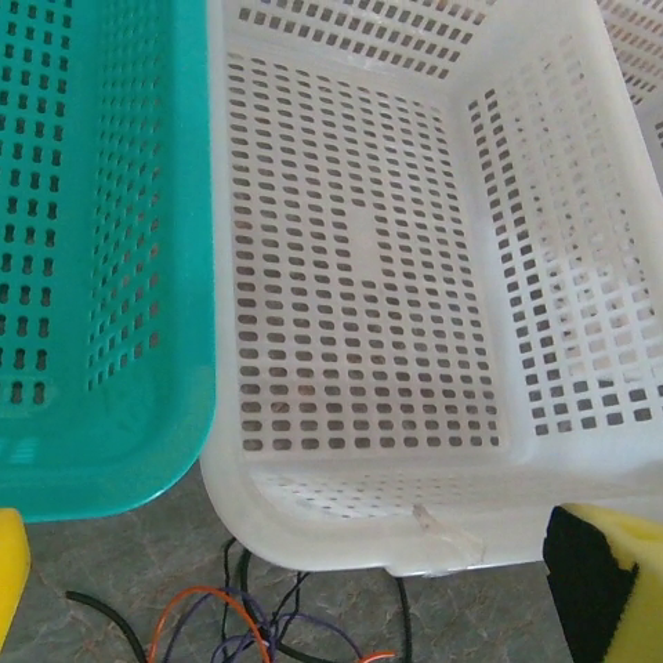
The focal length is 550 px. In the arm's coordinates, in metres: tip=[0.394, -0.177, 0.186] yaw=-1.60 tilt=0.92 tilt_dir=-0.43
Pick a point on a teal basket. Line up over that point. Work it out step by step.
Teal basket: at (28, 286)
Spot straight below the gripper: (111, 539)
Gap right in the picture ≈ -0.050 m
Gap up in the picture ≈ 0.109 m
Picture right, in the arm's axes = (cos(yaw), sin(yaw)) = (cos(-1.60), sin(-1.60)) = (-0.029, -1.000)
Picture up, in the arm's axes = (-sin(yaw), cos(yaw)) = (1.000, -0.029)
Move = gap right × picture right + gap up × picture up = -0.050 × (-0.029, -1.000) + 0.109 × (1.000, -0.029) = (0.110, 0.047) m
Target = tip + move = (0.394, -0.177) + (0.110, 0.047) = (0.504, -0.130) m
Distance to move = √(0.110² + 0.047²) = 0.120 m
Already lined up (within 0.02 m)? 0.120 ≥ 0.02, so no
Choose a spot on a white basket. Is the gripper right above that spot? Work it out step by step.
White basket: at (464, 348)
Spot straight below the gripper: (111, 539)
Gap right in the picture ≈ 0.205 m
Gap up in the picture ≈ 0.112 m
Picture right, in the arm's axes = (cos(yaw), sin(yaw)) = (cos(-1.60), sin(-1.60)) = (-0.029, -1.000)
Picture up, in the arm's axes = (-sin(yaw), cos(yaw)) = (1.000, -0.029)
Move = gap right × picture right + gap up × picture up = 0.205 × (-0.029, -1.000) + 0.112 × (1.000, -0.029) = (0.106, -0.208) m
Target = tip + move = (0.394, -0.177) + (0.106, -0.208) = (0.500, -0.385) m
Distance to move = √(0.106² + (-0.208)²) = 0.233 m
Lined up (within 0.02 m)? 0.233 ≥ 0.02, so no
